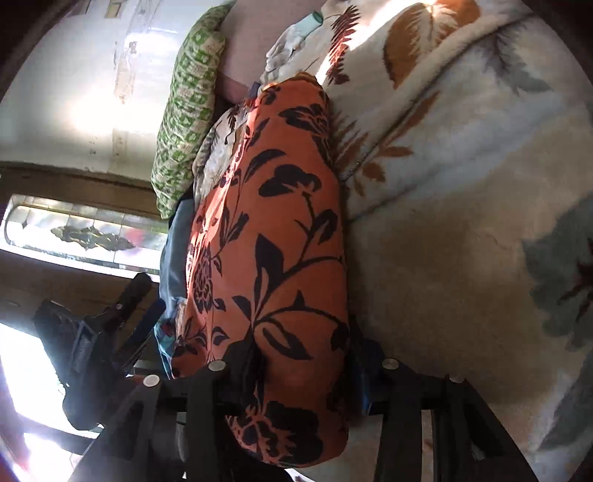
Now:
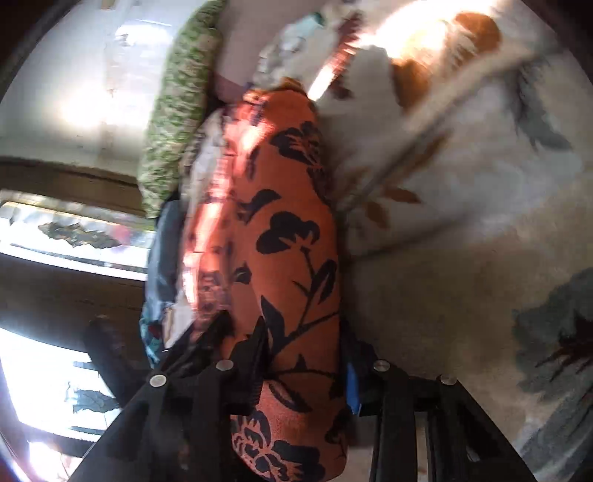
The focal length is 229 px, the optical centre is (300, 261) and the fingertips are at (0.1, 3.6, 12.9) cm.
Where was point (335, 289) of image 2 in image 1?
[336, 239]
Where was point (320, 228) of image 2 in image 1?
[321, 182]
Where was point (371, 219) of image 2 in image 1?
[369, 177]
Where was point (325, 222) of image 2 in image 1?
[326, 178]
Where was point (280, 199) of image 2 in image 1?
[284, 155]
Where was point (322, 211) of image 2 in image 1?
[323, 172]
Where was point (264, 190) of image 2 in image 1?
[270, 149]
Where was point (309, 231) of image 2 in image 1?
[311, 181]
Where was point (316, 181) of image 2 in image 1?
[318, 149]
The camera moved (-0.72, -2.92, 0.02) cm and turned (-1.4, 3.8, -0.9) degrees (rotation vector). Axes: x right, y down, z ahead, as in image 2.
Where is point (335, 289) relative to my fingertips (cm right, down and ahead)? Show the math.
Same point in image 1: (336, 239)
Lens distortion: small
Without the rotation = (336, 239) rotated by (1.4, -3.8, 0.9) degrees = (321, 234)
Parallax in y = 234 - 289 = -55 px
Pixels from centre = 234 - 261 = -27 px
Depth = (focal length × move down - pixels from centre × move ahead) / parallax = (229 × (-2.92) - (-27) × 0.02) / (-55) = (-668.68 - (-0.54)) / (-55) = -668.14 / (-55) = 12.1 cm
Right of the camera = (x - centre x) × depth / focal length = (335 - 300) × 12.1 / 229 = 1.8 cm
Down from the camera = (y - centre y) × depth / focal length = (289 - 261) × 12.1 / 229 = 1.5 cm
Offset = (right, down, depth) - fingertips = (1.8, 1.5, 12.1) - (0.1, 3.6, 12.9) = (1.7, -2.1, -0.8) cm
Between the fingers? no
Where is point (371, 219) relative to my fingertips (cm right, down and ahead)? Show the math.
Same point in image 1: (369, 177)
Lens distortion: too large to triangulate
Depth ≈ 13.2 cm
Right of the camera ≈ 4.3 cm
Down from the camera ≈ -2.5 cm
Offset = (right, down, depth) - fingertips = (4.3, -2.5, 13.2) - (0.1, 3.6, 12.9) = (4.2, -6.1, 0.3) cm
Between the fingers? no
